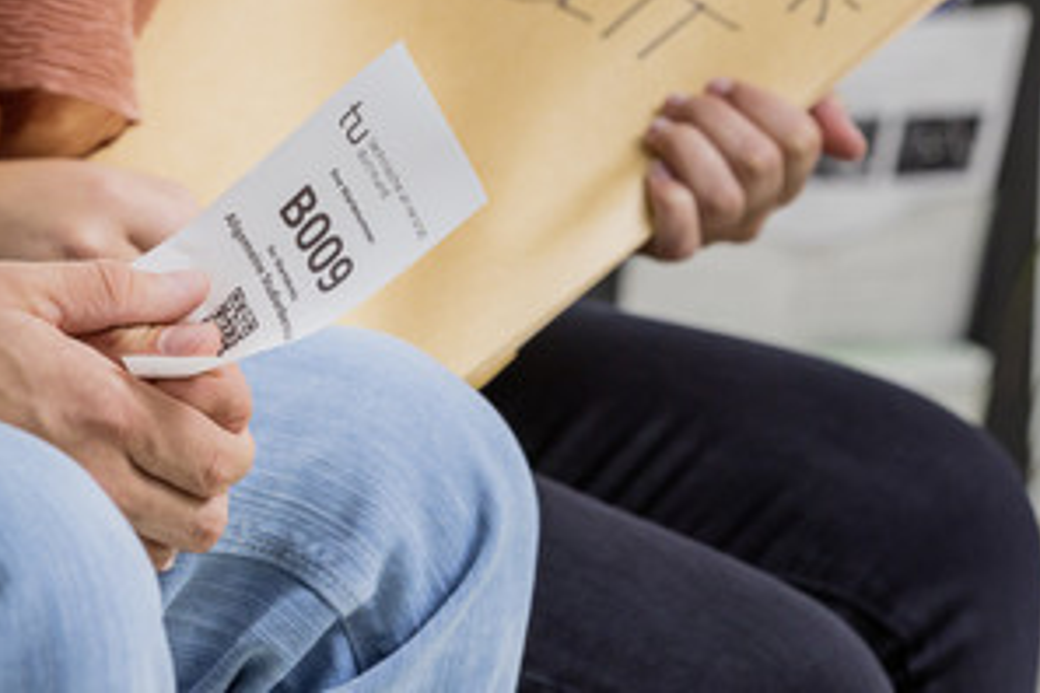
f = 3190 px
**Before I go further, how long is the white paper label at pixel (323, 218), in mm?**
Roughly 139 mm.

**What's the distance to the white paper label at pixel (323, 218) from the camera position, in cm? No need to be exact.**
Roughly 111 cm.

